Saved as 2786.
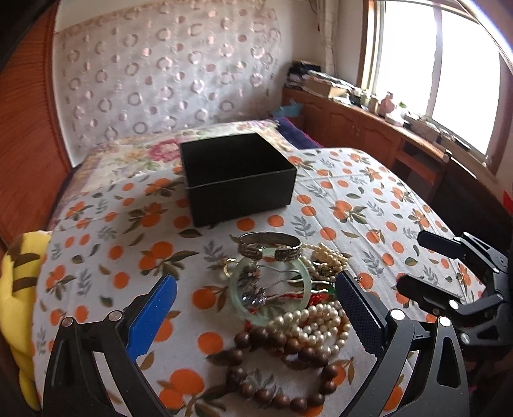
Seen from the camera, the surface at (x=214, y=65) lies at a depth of 58.5 inches.
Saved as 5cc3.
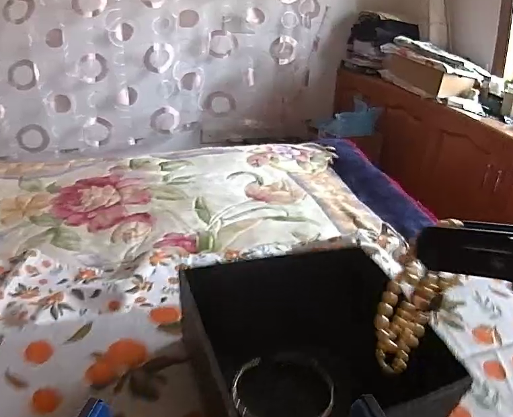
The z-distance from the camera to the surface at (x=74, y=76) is 68.5 inches.
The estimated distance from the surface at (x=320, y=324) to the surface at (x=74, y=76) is 72.8 inches.
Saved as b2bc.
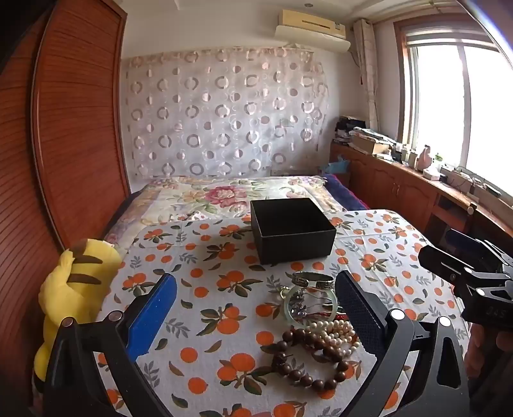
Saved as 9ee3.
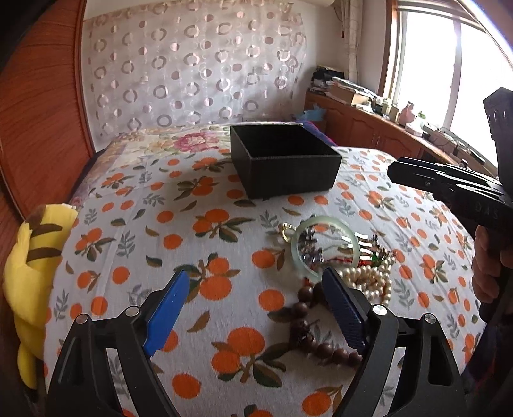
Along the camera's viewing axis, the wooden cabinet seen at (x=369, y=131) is 51.6 inches out.
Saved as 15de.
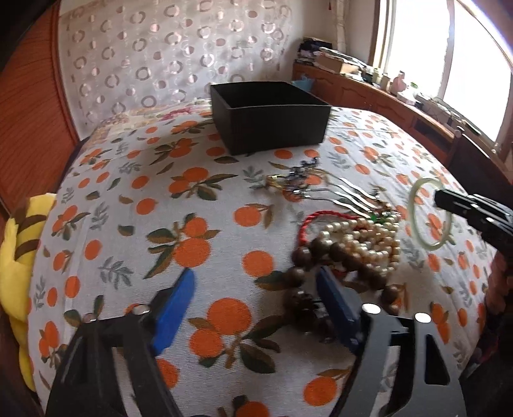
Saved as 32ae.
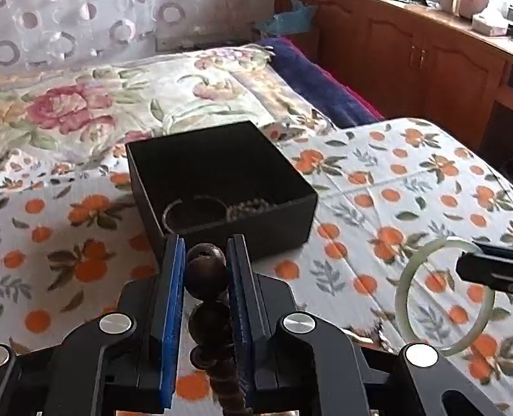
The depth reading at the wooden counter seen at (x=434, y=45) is 53.9 inches.
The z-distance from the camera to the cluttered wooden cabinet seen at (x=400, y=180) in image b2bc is 48.7 inches.
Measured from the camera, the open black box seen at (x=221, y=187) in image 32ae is 15.5 inches away.
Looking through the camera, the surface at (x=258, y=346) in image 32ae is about 3.2 inches away.
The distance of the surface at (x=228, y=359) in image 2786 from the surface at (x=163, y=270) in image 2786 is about 4.3 inches.
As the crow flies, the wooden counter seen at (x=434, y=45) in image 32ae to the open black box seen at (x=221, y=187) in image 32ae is 53.9 inches.
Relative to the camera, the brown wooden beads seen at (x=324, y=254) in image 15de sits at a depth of 4.9 inches.
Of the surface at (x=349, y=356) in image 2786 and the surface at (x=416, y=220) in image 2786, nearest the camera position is the surface at (x=349, y=356) in image 2786.
